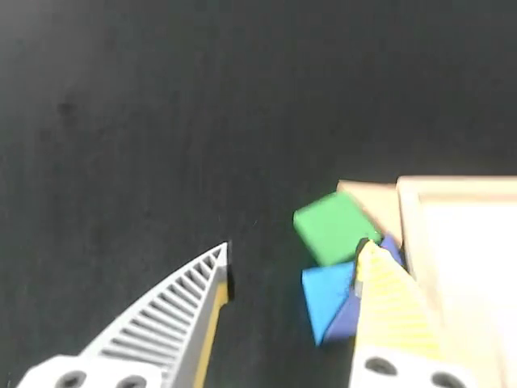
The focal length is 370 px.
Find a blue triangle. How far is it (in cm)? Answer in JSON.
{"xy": [325, 284], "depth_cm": 18.8}
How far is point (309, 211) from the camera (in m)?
0.21
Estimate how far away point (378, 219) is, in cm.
20.8
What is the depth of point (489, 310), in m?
0.18
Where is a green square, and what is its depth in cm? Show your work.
Pixel: (331, 225)
Opposite edges: (307, 246), (361, 210)
Size in the image = √((361 - 307)² + (246 - 210)²) = 65 px
Physical size ≈ 3.8 cm
Distance = focal length · physical size / size in the image = 370 · 3.8 / 65 = 21.6 cm
